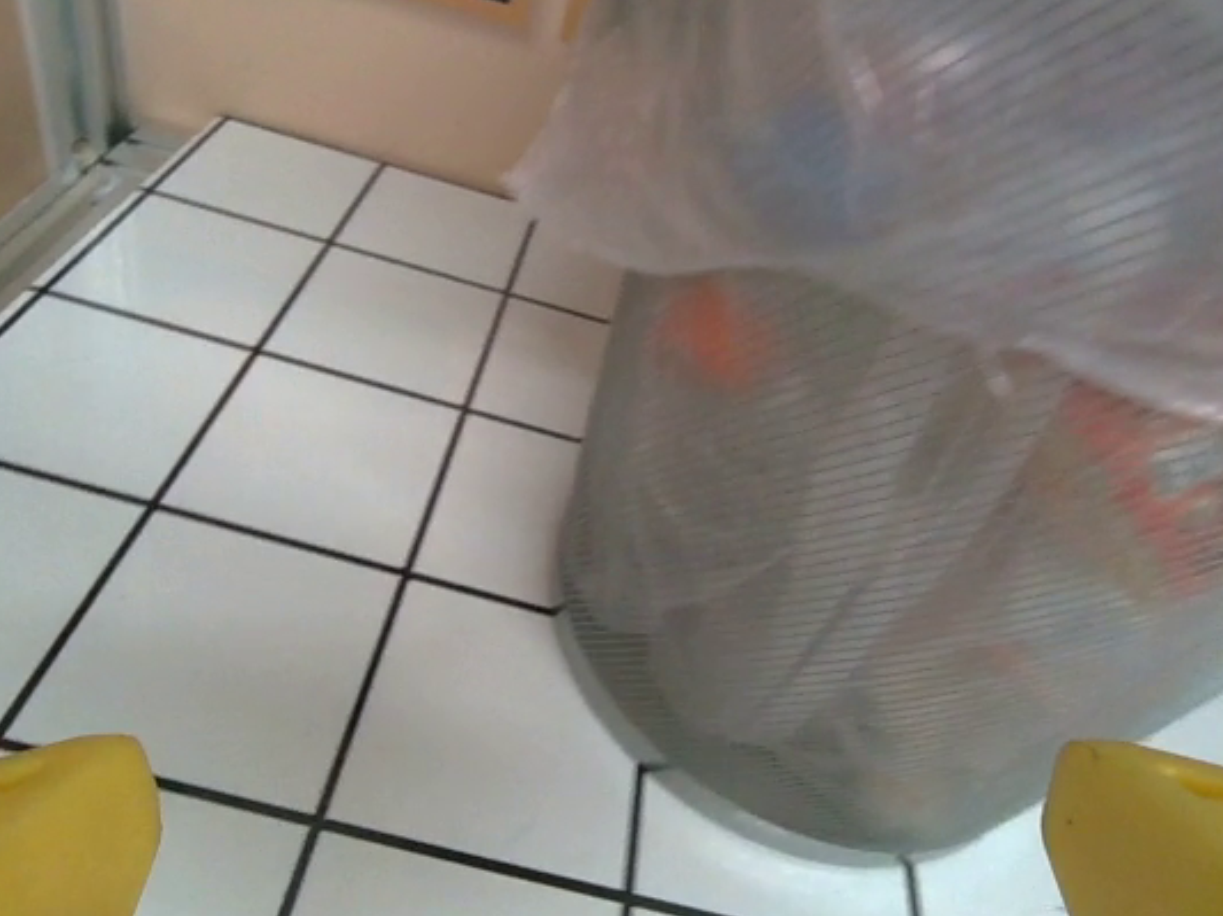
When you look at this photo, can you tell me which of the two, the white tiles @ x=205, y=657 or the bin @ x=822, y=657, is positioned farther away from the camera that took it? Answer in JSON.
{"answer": "white tiles"}
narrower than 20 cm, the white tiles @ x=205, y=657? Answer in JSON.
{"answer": true}
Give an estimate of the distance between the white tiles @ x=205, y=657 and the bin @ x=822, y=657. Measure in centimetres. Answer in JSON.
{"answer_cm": 20.2}
